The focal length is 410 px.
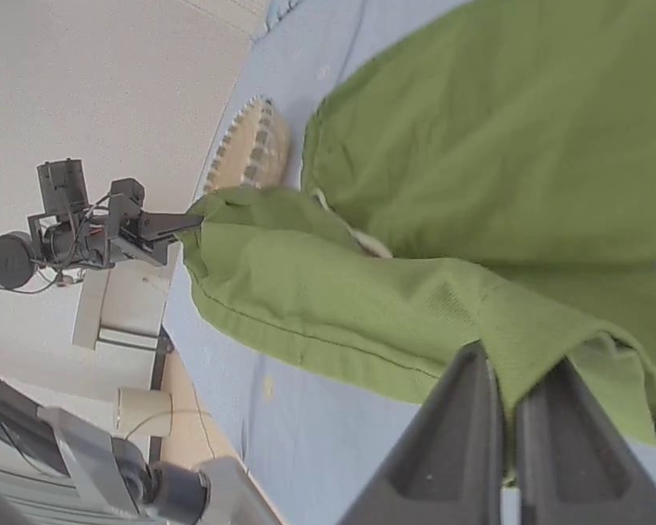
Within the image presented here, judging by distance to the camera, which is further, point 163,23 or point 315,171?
point 163,23

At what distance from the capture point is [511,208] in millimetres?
251

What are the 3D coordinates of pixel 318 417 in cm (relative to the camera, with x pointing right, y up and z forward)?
(-1.6, -16.3, 46.1)

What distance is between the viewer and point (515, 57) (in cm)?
27.6

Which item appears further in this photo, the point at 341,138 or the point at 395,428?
the point at 341,138

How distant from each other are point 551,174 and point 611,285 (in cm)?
8.0

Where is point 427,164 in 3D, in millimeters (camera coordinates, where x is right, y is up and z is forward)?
(81, 81, 337)

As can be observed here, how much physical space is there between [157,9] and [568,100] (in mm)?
2795

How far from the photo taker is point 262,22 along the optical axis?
1.222 metres

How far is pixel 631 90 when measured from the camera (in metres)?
0.184

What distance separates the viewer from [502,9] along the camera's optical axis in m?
0.301

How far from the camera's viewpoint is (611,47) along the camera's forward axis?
196 mm

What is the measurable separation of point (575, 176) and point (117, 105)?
324.0 cm

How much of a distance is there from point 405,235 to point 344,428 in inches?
8.16

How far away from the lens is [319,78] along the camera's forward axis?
67.8 centimetres

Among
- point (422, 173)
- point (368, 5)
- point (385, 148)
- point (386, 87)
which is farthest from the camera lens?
point (368, 5)

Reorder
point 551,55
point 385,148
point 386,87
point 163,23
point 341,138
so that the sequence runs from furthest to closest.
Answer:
point 163,23 > point 341,138 > point 386,87 > point 385,148 > point 551,55

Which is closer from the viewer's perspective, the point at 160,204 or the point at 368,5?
the point at 368,5

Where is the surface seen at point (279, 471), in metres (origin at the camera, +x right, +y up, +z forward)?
(-0.071, -0.253, 0.524)

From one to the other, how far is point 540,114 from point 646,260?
0.124 metres

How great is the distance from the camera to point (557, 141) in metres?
0.226

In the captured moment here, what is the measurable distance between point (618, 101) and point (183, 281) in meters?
1.155

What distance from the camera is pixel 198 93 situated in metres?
2.812
